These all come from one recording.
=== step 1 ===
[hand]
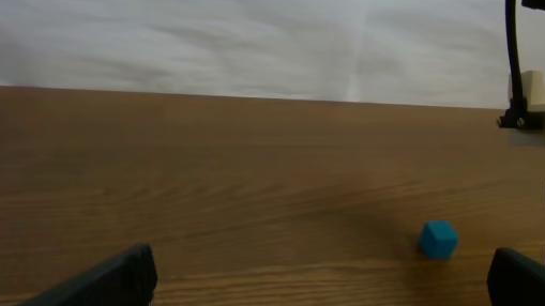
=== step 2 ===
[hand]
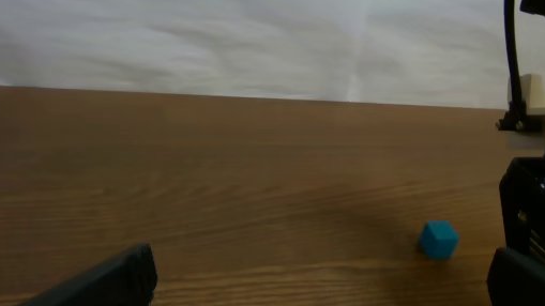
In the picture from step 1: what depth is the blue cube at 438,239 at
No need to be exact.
Maybe 345 mm.
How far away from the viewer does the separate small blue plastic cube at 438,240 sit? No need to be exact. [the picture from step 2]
Close to 345 mm.
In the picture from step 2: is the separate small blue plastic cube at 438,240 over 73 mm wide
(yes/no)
no
